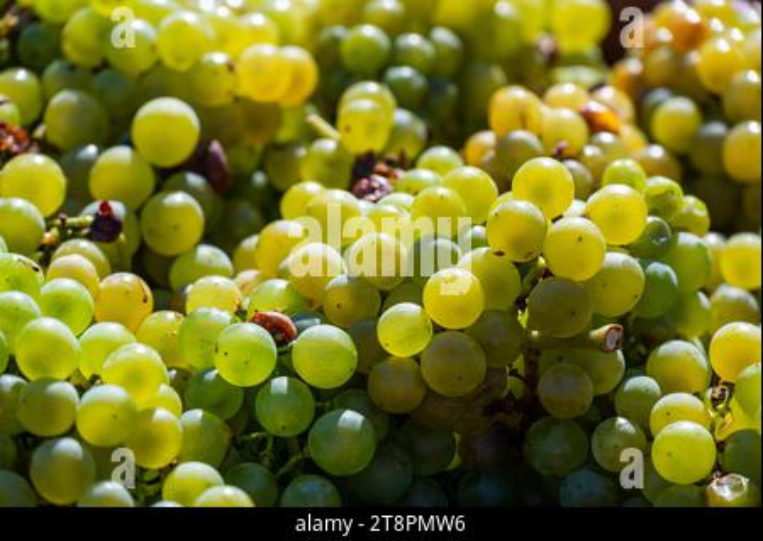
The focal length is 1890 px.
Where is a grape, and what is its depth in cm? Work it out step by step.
Location: (453, 363)
Opposite edges: (428, 346), (480, 382)
Apparent span = sqrt((480 - 428)^2 + (382 - 346)^2) = 63 px
Actual span ≈ 1.2 cm
Distance = focal length * actual span / apparent span = 1890 * 1.2 / 63 = 36.0 cm
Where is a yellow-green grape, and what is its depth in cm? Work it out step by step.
Location: (165, 131)
Opposite edges: (161, 167), (168, 99)
Apparent span = sqrt((168 - 161)^2 + (167 - 99)^2) = 68 px
Actual span ≈ 1.5 cm
Distance = focal length * actual span / apparent span = 1890 * 1.5 / 68 = 41.7 cm
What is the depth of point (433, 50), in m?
0.477
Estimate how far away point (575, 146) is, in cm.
43.7
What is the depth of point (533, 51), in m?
0.505
